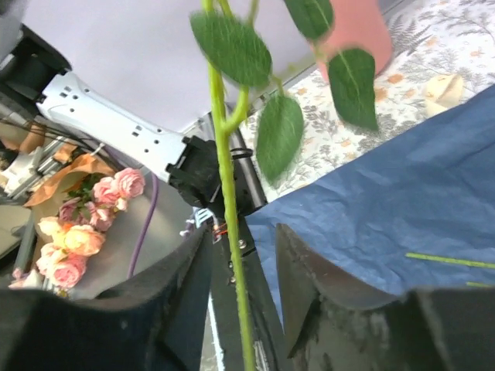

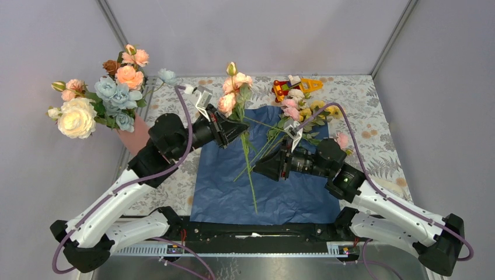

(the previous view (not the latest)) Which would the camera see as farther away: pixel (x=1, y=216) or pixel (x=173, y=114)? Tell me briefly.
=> Pixel (x=1, y=216) sits farther back.
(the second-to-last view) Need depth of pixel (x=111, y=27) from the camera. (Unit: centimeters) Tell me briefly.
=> That's 62.2 cm.
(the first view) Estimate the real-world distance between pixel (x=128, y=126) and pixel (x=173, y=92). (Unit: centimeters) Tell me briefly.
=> They're about 31.8 cm apart.
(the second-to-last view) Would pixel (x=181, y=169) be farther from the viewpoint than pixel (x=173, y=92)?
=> no
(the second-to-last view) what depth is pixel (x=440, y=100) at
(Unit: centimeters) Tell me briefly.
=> The camera is 44.9 cm from pixel (x=440, y=100).
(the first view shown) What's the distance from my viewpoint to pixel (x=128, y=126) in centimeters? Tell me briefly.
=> About 45.1 cm.
